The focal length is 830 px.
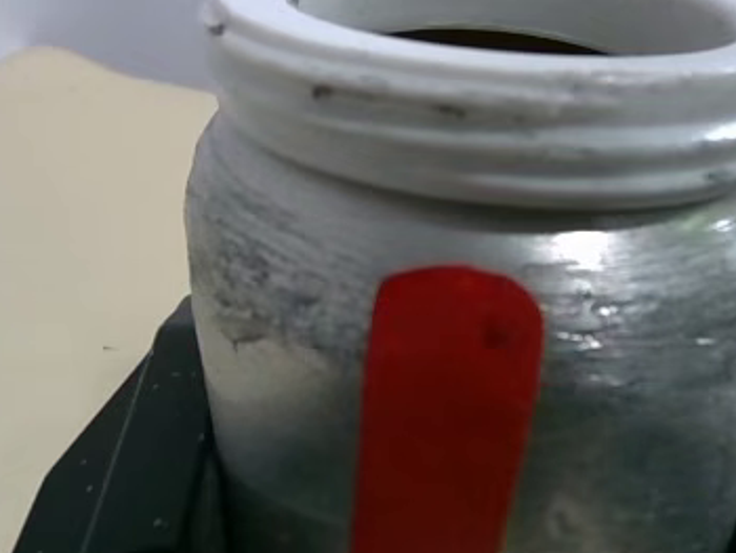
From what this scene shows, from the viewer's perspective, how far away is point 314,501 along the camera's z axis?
0.193 feet

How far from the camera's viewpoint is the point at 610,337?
0.054 metres

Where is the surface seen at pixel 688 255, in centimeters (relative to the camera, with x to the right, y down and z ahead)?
(2.1, -0.1, 5.5)

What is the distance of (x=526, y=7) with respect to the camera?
6.9cm

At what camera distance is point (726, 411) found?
5.7 centimetres

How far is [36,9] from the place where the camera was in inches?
31.04

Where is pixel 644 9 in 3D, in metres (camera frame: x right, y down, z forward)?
(0.022, -0.021, 0.065)

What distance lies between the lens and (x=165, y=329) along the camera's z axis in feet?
0.250

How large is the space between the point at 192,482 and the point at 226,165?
24 millimetres

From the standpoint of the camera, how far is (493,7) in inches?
2.73

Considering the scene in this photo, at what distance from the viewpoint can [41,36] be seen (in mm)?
802

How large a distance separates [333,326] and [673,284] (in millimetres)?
23

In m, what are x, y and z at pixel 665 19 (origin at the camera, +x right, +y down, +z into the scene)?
(0.024, -0.020, 0.065)

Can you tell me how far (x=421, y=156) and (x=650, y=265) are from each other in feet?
0.055

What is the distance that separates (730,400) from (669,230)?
1.3cm

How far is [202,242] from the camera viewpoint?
0.060 m

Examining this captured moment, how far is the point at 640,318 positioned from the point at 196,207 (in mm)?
32
